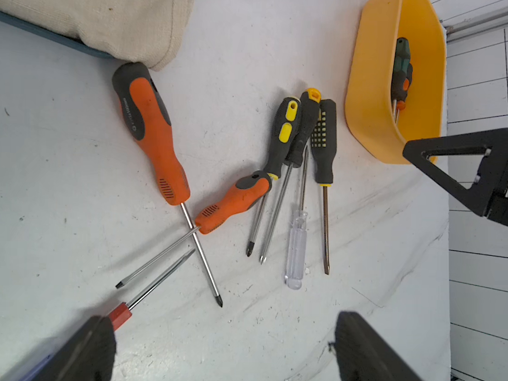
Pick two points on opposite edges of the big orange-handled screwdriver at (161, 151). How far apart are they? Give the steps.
True size ≈ 13.2 cm
Edge pixels: (123, 64), (193, 225)
Size in pixels = sqrt((193 - 123)^2 + (225 - 64)^2) = 176 px
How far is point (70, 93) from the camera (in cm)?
20.6
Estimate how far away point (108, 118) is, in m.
0.221
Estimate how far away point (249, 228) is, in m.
0.300
